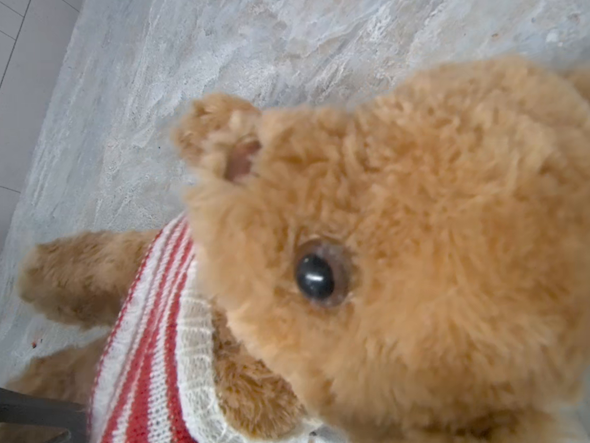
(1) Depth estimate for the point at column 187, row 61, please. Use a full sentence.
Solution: The camera is separated from the point at column 187, row 61 by 41.2 cm.
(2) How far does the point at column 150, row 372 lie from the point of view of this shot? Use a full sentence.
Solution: The distance from the camera to the point at column 150, row 372 is 14.9 cm.
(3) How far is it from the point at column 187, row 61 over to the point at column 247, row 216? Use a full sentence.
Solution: The distance separating the point at column 187, row 61 and the point at column 247, row 216 is roughly 36.7 cm.
